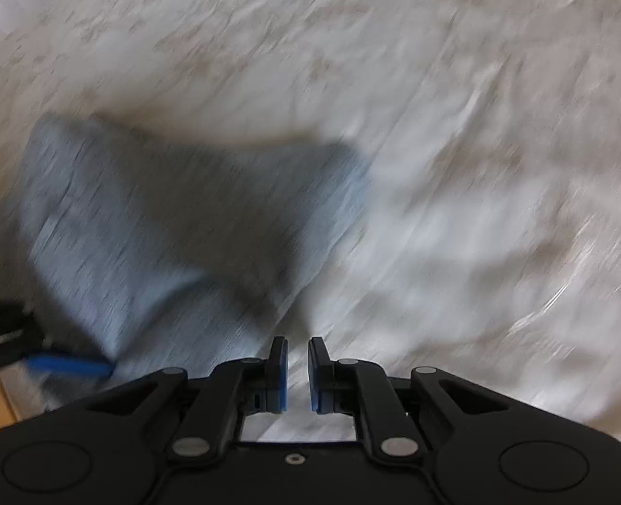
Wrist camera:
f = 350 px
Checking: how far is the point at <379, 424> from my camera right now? approx. 63 millimetres
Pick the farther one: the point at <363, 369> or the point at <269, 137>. the point at <269, 137>
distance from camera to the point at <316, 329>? approx. 216 millimetres
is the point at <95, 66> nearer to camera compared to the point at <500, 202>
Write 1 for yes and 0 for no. 0
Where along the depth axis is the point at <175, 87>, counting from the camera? approx. 274 millimetres
